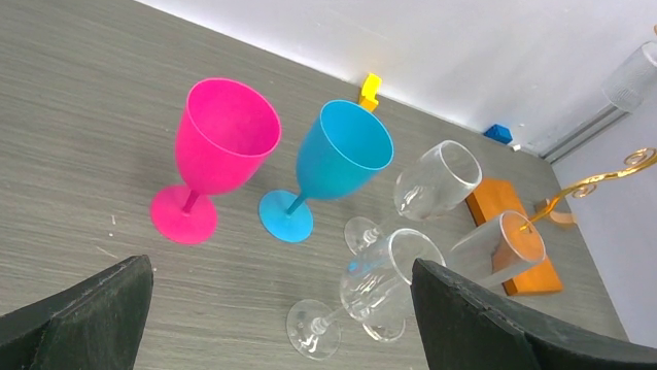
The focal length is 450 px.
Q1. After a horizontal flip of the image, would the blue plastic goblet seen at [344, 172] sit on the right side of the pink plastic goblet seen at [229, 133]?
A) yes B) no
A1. B

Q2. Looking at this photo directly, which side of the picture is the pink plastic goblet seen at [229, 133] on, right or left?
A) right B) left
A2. B

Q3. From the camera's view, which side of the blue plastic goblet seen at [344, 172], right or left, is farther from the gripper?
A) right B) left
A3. A

